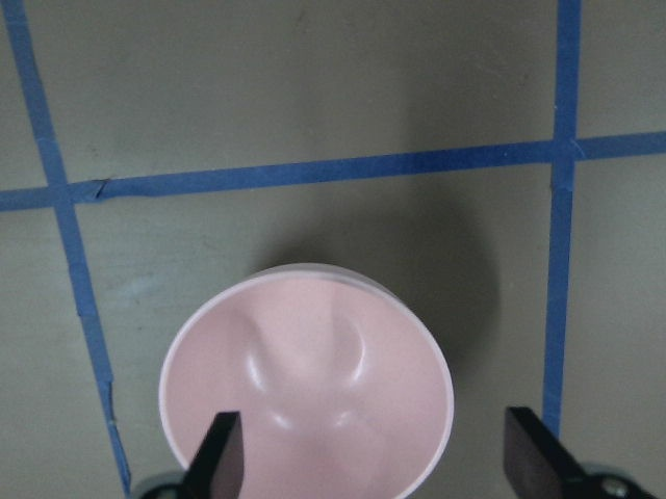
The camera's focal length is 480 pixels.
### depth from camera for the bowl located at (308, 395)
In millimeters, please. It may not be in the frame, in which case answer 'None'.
250

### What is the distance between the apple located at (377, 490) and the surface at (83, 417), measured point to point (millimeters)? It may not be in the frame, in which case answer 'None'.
None

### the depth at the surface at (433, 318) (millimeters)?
242

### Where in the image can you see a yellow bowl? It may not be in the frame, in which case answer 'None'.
None

